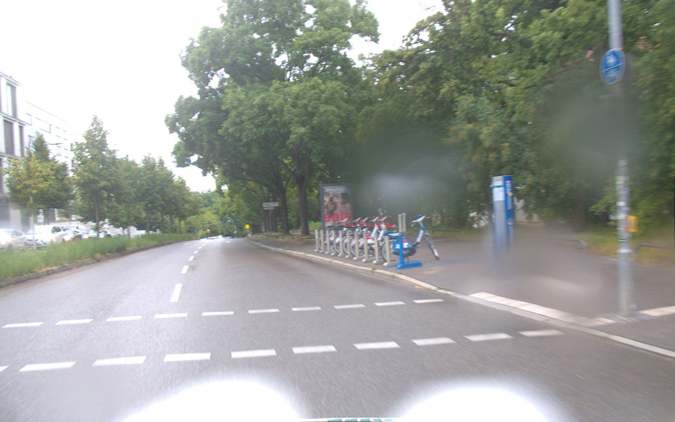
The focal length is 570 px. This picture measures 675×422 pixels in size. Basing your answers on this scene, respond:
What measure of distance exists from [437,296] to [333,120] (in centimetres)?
1551

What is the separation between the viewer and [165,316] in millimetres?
8712

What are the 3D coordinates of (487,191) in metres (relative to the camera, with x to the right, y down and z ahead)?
(5.45, -0.58, 21.44)

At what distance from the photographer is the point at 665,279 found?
30.9ft

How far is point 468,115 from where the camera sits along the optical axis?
18139mm

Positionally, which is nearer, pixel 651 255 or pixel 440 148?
pixel 651 255

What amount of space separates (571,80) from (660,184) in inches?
178

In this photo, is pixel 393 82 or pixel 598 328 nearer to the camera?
pixel 598 328

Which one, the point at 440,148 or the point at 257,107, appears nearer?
the point at 440,148

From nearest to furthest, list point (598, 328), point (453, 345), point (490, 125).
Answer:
point (453, 345)
point (598, 328)
point (490, 125)

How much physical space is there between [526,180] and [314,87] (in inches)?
425

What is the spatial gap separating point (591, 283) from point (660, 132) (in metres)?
4.91

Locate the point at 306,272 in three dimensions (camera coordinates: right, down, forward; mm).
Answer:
(-956, 1599, 14690)

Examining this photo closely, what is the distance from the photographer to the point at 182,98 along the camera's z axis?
30.4m

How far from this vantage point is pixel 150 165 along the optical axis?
4716cm

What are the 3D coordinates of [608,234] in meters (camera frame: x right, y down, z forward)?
(8.19, 0.79, 17.52)

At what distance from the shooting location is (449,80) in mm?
21645

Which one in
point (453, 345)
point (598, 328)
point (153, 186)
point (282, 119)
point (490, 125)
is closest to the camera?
point (453, 345)

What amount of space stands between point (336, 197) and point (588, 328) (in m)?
18.6

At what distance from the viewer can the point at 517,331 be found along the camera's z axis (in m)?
6.99

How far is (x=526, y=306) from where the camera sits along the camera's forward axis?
834 cm

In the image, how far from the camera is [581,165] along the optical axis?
721 inches

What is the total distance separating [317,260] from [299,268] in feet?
7.65
